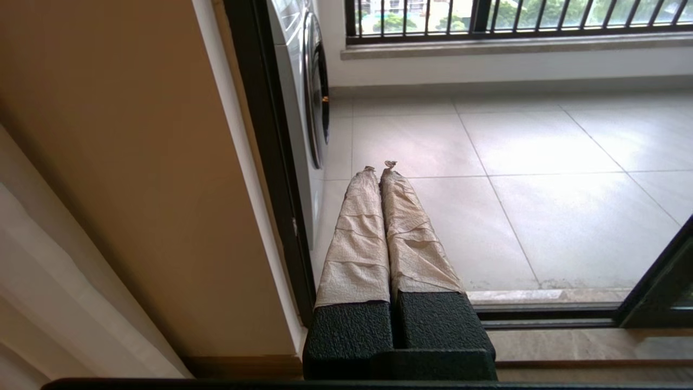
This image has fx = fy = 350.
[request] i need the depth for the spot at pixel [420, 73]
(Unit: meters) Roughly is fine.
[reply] 2.1 metres
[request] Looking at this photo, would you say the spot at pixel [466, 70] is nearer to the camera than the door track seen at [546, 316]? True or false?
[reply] false
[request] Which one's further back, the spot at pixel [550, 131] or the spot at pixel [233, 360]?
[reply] the spot at pixel [550, 131]
